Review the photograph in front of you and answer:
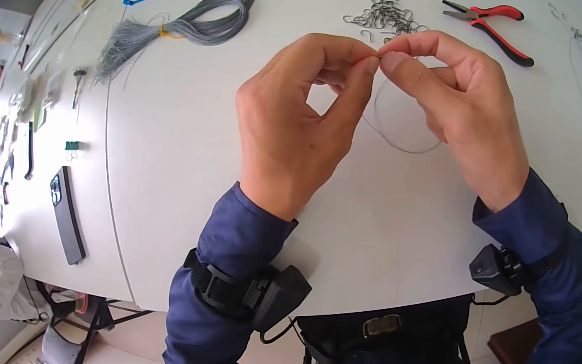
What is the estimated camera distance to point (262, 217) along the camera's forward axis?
0.172 m

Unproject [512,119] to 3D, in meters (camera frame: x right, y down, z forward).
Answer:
(0.135, -0.046, 0.113)

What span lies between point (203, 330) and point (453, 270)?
246 millimetres

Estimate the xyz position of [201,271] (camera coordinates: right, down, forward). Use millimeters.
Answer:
(-73, 69, 188)

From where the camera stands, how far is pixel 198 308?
0.630 ft

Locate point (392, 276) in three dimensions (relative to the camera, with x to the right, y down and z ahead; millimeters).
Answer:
(96, 89, 219)

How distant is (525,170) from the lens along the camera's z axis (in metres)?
0.114

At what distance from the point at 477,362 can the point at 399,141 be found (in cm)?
145.2

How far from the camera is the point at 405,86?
0.137m

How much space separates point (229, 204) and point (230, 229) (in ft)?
0.058

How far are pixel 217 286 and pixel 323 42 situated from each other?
0.183 metres

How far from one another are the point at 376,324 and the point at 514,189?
318 millimetres

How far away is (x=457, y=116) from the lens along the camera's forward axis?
119mm

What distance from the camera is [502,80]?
11.3cm

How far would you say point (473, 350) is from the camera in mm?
839

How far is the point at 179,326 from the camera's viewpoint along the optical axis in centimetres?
19.6

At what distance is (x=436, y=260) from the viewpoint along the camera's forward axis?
0.692 ft
